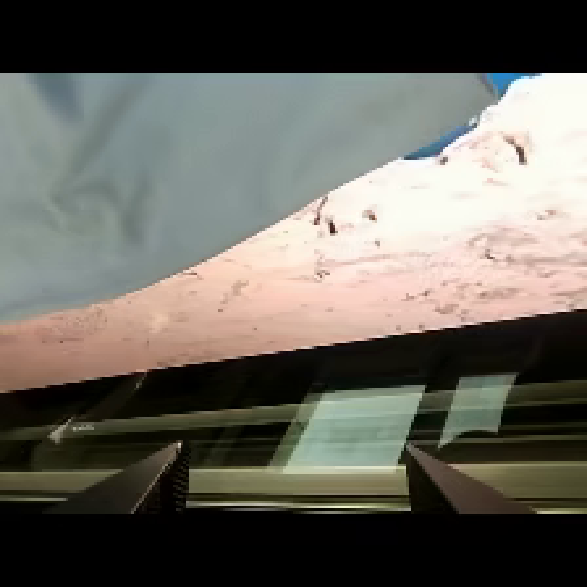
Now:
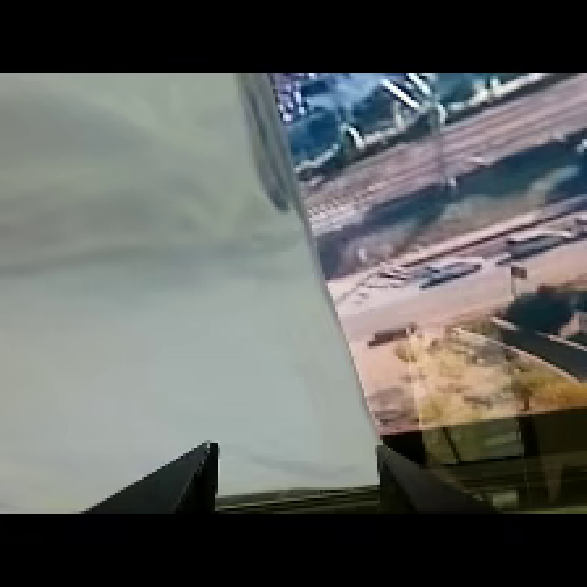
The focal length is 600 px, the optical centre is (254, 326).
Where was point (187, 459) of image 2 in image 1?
on the gripper
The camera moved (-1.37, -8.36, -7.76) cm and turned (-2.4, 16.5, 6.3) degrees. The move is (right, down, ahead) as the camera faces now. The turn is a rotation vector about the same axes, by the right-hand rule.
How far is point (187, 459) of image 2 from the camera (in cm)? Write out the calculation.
Same point in image 1: it moves with the camera, so can't triangulate
Depth by eye ~ 17.7 cm
